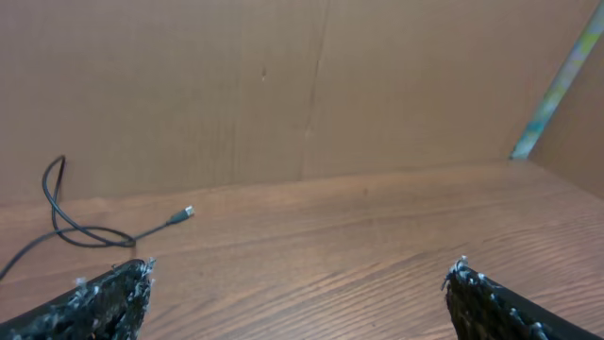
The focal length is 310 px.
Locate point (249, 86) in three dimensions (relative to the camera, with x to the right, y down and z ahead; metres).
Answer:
(-0.092, -0.145, 0.530)

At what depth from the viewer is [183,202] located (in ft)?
1.832

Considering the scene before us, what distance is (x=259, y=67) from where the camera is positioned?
1.700 ft

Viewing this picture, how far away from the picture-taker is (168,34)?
0.449 m

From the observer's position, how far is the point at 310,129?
2.026ft

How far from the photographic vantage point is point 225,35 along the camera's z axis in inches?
18.72

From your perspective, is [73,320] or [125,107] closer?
[73,320]

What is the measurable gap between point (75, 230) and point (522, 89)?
1.006 metres

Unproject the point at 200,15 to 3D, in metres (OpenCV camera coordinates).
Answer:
(-0.151, -0.229, 0.450)

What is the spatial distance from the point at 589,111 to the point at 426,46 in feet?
1.754

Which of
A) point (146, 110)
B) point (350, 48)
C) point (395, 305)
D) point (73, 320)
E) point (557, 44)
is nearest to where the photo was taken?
point (73, 320)

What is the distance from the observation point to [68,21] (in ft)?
1.323

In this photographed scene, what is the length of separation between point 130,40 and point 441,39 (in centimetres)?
56.0

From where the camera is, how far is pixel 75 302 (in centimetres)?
6.6

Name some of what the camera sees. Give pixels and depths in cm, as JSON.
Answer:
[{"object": "pale striped strip", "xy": [557, 80], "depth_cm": 80.3}, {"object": "plain brown wall", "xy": [189, 85], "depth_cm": 49.5}]

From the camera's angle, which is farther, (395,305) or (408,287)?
(408,287)

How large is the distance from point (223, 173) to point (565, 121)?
0.927 meters

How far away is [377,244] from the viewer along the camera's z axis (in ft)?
1.738
